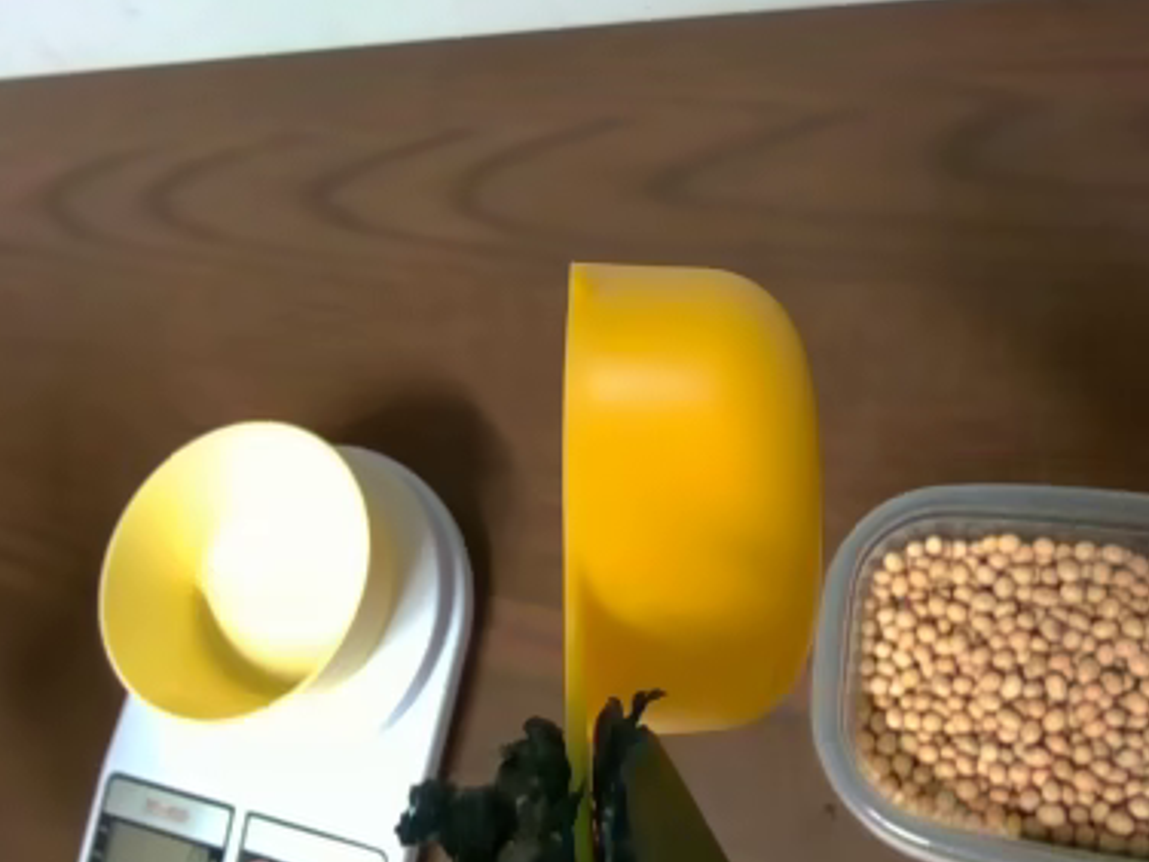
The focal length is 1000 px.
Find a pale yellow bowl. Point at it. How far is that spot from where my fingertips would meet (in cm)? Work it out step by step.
Where the fingertips would meet: pixel (550, 820), depth ~ 9.5 cm
Pale yellow bowl: pixel (245, 573), depth ~ 42.3 cm
Ahead = object depth - fingertip depth = 42.3 - 9.5 = 32.8 cm
Right of the fingertips ~ -13.1 cm
Down from the fingertips ~ 1.5 cm
Distance = sqrt(ahead**2 + right**2 + down**2) = sqrt(32.8**2 + (-13.1)**2 + 1.5**2) = 35.4 cm
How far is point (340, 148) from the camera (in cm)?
56.0
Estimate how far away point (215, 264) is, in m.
0.558
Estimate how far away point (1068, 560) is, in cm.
32.1
